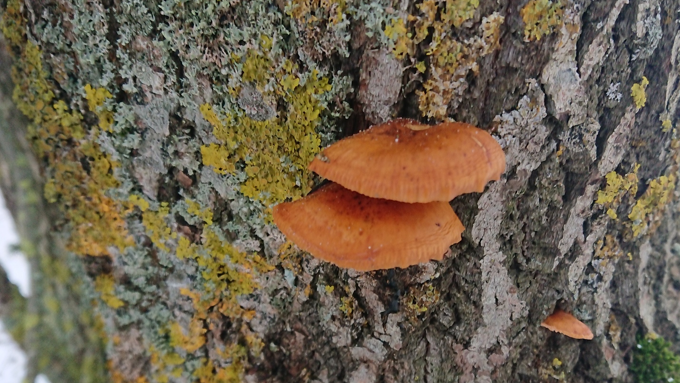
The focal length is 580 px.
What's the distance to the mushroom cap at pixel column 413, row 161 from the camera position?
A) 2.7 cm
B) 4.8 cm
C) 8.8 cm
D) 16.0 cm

D

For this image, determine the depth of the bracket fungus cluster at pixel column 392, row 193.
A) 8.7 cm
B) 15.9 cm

B

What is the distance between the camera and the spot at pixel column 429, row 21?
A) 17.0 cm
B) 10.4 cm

A

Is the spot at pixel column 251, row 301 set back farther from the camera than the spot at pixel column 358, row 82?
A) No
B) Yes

B

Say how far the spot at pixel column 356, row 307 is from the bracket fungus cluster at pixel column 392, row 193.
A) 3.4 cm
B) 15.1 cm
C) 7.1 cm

C

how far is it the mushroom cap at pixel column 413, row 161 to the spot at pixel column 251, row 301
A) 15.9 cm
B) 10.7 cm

B

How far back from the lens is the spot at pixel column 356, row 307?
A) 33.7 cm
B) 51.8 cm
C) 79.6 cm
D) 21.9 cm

D

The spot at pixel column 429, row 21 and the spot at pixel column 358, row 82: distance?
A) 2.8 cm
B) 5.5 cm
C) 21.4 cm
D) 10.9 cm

A

